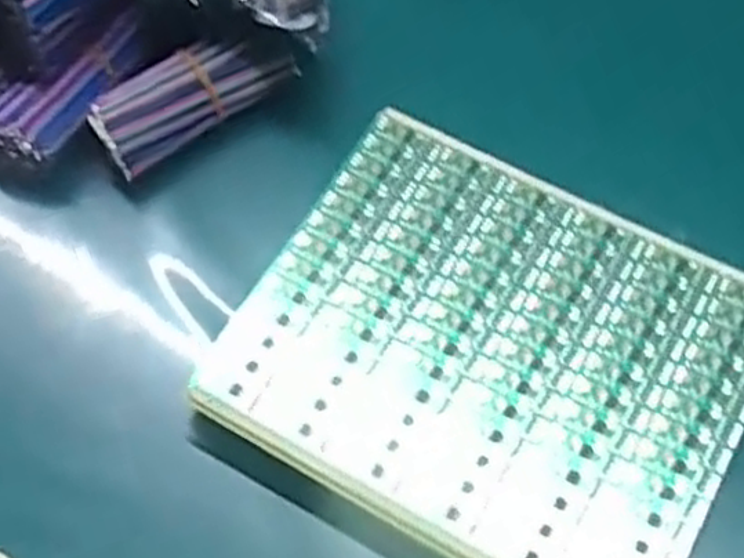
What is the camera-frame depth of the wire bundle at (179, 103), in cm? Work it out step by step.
Opposite edges: (114, 165), (289, 55)
Physical size parallel to the image plane: about 9.8 cm
Size in pixels = sqrt((289 - 114)^2 + (165 - 55)^2) = 207 px
Focal length: about 990 px
Distance from the camera = focal length * physical size / size in pixels = 990 * 9.8 / 207 = 46.9 cm
